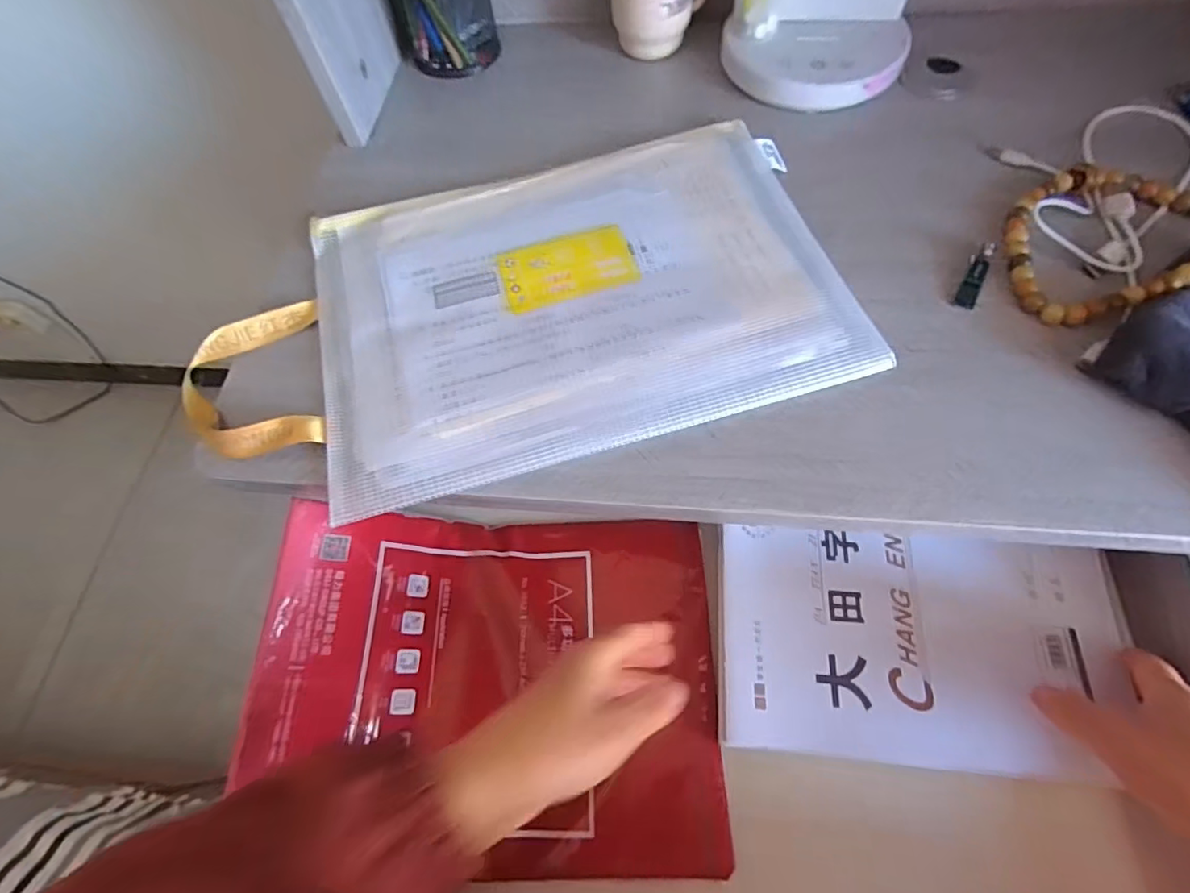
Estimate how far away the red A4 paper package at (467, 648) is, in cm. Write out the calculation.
Edges: (228, 767), (723, 767)
True size ≈ 32.6 cm
Size in the image = 723 − 228 = 495 px
Focal length ≈ 540 px
Depth = focal length × true size ÷ size in the image = 540 × 32.6 ÷ 495 = 35.6 cm
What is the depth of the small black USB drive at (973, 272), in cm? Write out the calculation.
Edges: (989, 243), (961, 308)
True size ≈ 4.6 cm
Size in the image = √((989 − 961)² + (308 − 243)²) = 71 px
Depth = focal length × true size ÷ size in the image = 540 × 4.6 ÷ 71 = 35.0 cm
